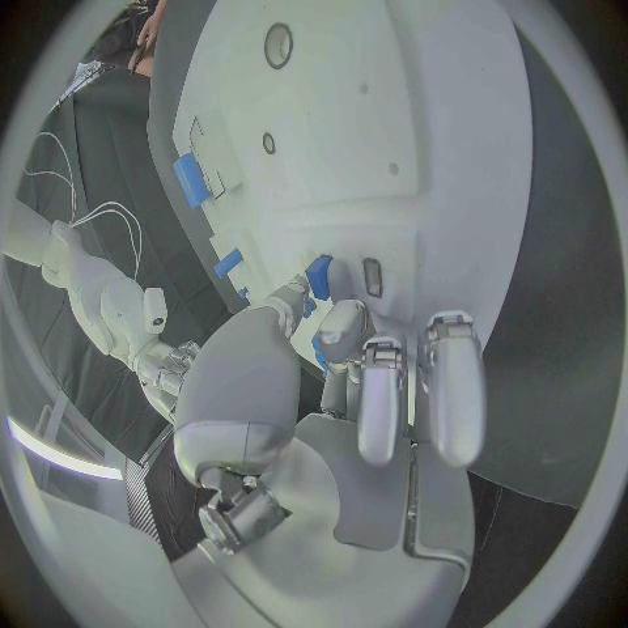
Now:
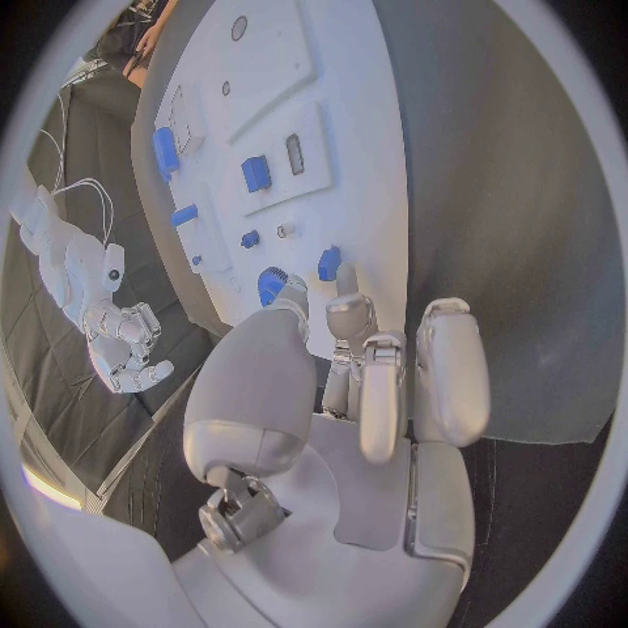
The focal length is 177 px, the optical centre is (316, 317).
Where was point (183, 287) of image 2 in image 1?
[223, 286]
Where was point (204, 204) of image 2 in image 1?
[250, 252]
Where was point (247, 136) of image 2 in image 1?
[305, 214]
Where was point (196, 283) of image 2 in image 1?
[238, 292]
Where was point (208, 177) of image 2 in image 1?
[252, 226]
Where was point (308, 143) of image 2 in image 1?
[390, 272]
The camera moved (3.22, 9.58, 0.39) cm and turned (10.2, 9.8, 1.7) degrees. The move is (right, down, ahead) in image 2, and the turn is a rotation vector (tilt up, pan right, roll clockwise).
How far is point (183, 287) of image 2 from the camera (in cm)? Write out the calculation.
Match in image 1: (223, 286)
Lens distortion: too large to triangulate
Depth by eye: about 46.7 cm
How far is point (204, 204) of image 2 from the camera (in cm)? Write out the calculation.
Match in image 1: (250, 252)
Lens distortion: too large to triangulate
Depth by eye: about 19.2 cm
